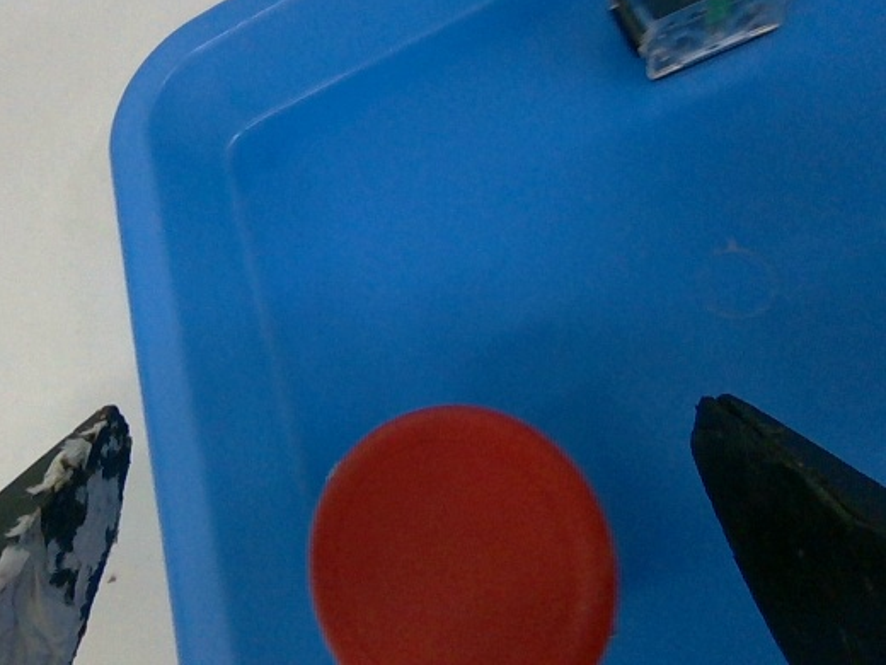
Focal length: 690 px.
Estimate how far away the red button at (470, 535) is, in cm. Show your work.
Actual size ≈ 3.5 cm
Edge pixels: (312, 535), (610, 535)
Size in the image = 610 − 312 = 298 px
Distance = focal length × actual size ÷ size in the image = 690 × 3.5 ÷ 298 = 8.1 cm
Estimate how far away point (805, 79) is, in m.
0.159
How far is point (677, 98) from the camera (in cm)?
16.8
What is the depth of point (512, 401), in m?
0.156
